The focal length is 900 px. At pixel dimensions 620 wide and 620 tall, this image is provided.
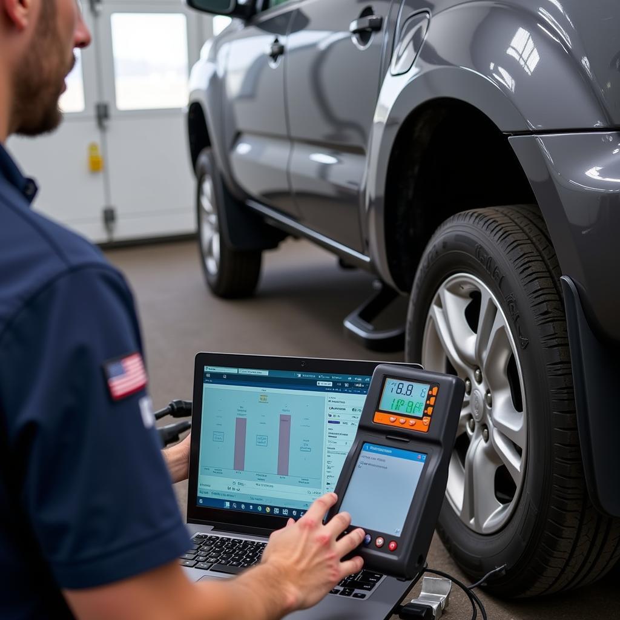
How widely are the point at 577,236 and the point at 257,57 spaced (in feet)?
6.79

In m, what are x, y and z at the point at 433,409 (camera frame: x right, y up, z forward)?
(0.19, -0.15, 1.36)

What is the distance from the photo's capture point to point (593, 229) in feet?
4.96

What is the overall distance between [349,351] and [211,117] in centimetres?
121

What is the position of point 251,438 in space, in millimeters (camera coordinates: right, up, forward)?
(-109, -239, 1669)

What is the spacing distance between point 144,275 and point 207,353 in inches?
153

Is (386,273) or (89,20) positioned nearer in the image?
(386,273)

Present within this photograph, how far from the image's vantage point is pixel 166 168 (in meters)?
6.47

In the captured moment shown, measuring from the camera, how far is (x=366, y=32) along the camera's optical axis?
2391 mm

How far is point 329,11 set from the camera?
8.80 ft

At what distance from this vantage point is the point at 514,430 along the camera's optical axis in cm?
178

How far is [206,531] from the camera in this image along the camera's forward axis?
1.68m

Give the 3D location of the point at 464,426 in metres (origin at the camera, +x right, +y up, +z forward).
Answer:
(0.34, -0.26, 2.01)

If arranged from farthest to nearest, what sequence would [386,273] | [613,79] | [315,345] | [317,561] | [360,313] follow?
[315,345]
[360,313]
[386,273]
[613,79]
[317,561]

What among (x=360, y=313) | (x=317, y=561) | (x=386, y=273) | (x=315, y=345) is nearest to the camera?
(x=317, y=561)

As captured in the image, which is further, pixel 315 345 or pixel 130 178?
pixel 130 178

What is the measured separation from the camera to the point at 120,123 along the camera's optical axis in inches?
246

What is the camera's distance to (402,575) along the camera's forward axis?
4.17ft

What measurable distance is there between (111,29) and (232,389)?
4.98 metres

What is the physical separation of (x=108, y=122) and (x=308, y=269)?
6.26 feet

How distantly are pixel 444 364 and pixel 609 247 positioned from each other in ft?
2.29

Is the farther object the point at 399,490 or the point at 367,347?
the point at 367,347

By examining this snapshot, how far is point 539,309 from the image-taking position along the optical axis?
169cm
